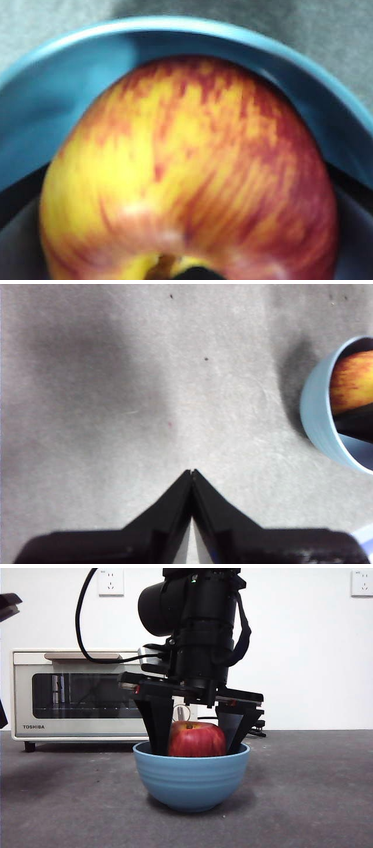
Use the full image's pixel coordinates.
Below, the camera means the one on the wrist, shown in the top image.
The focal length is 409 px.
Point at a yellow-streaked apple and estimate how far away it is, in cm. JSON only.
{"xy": [185, 173], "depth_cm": 7.3}
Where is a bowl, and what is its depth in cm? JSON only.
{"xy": [12, 109], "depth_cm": 11.5}
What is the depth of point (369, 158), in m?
0.108
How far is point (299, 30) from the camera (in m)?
0.144
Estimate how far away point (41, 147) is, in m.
0.137
